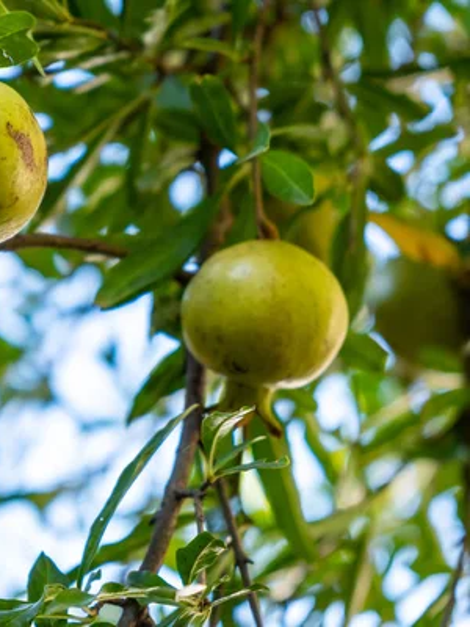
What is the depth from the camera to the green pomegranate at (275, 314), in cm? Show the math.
Edge pixels: (180, 314), (349, 314)
Physical size across the line of sight ≈ 6.5 cm
Apparent size = 349 - 180 = 169 px
Focal length ≈ 4120 px
Depth = focal length · physical size / apparent size = 4120 · 6.5 / 169 = 158.5 cm
